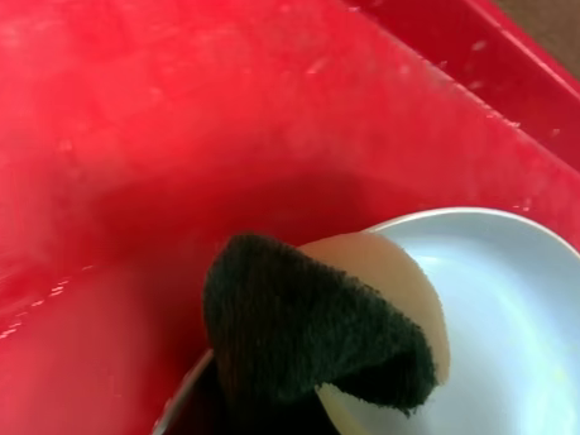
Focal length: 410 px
Distance the end effector must still advance to draw level with the red tray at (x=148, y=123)? Report lengths in cm. Answer in a sentence.
Answer:
Along where the gripper points, the separation between its tips and the red tray is 2.1 centimeters.
Please report the distance between the fingertips and the sponge. Report lengths in cm. Tell me briefly.
Answer:
Measured from the fingertips, the sponge is 3.8 centimeters away.
What's the planar correction from the current tool axis to the red tray? Report lengths in cm. Answer in a sentence.
Answer:
The alignment correction needed for the red tray in the tool frame is 2.3 centimeters to the left and 5.2 centimeters up.
